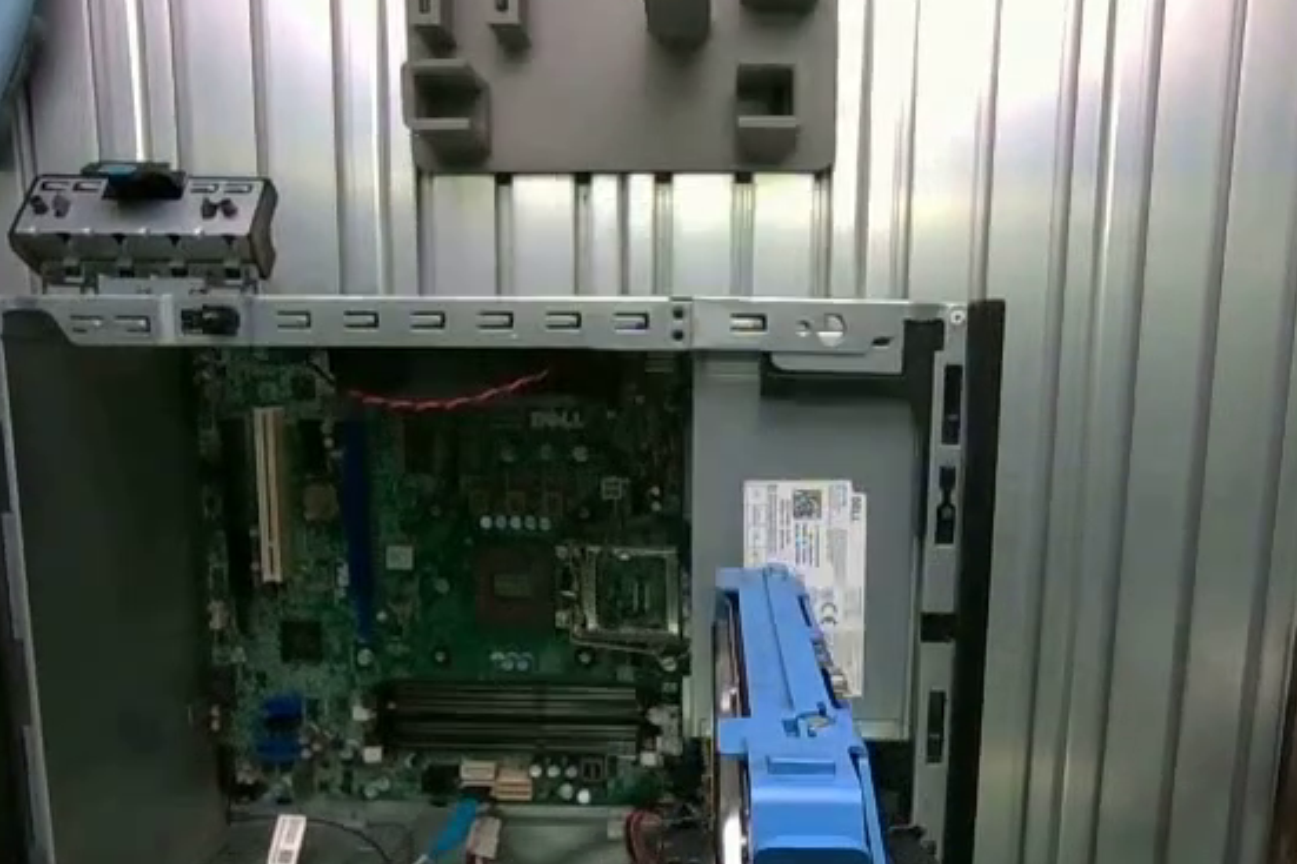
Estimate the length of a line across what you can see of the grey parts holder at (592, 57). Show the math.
Physical size ~ 20.2 cm
Edge pixels: (408, 60), (834, 60)
Apparent size = 834 - 408 = 426 px
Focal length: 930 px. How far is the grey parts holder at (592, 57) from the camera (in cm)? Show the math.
Distance from the camera = focal length * physical size / apparent size = 930 * 20.2 / 426 = 44.1 cm
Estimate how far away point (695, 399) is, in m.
0.316
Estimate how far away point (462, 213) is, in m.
0.458
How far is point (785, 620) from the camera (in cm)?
22.1
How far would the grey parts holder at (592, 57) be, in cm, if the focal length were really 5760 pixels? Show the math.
Distance from the camera = focal length * physical size / apparent size = 5760 * 20.2 / 426 = 273.1 cm
